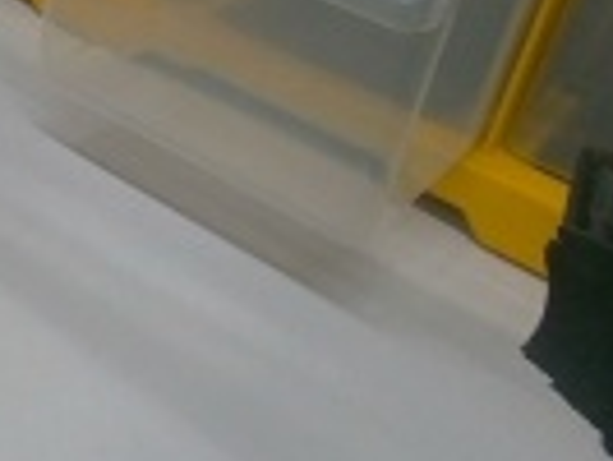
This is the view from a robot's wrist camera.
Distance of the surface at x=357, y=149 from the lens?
0.259 meters
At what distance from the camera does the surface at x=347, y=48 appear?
0.243 meters
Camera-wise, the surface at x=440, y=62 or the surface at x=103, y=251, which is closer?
the surface at x=440, y=62
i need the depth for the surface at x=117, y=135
0.302 meters
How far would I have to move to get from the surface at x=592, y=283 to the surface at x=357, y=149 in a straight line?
0.164 meters
